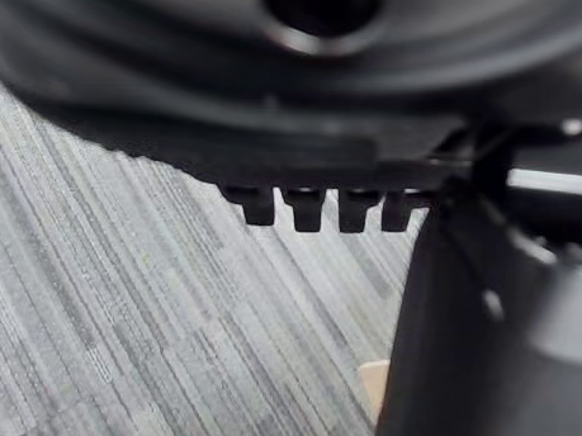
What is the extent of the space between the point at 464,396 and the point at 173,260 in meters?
0.582

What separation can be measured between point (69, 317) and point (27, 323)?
0.045m

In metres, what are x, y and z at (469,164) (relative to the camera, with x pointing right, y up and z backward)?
(0.029, 0.009, -0.060)

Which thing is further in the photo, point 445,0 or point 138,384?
point 138,384

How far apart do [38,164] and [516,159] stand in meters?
0.664

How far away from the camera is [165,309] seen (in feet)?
1.854

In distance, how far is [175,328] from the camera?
22.02 inches

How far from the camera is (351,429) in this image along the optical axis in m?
0.581

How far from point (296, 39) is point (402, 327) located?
49 mm

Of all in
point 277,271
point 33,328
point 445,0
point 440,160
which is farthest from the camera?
point 277,271

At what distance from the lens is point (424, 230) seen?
0.224ft

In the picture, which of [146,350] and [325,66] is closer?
[325,66]

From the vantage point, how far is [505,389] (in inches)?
1.59

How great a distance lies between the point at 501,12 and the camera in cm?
4.1

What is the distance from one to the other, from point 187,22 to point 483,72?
35mm

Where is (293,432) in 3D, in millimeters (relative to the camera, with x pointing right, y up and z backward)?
(4, -325, -555)

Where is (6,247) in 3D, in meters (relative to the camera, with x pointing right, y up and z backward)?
(-0.368, -0.041, -0.541)

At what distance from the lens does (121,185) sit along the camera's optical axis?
23.90 inches

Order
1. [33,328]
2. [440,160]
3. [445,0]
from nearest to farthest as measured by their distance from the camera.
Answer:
[445,0], [440,160], [33,328]

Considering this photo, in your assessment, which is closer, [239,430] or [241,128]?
[241,128]

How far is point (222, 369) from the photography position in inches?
21.96

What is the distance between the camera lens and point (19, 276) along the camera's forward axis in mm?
532
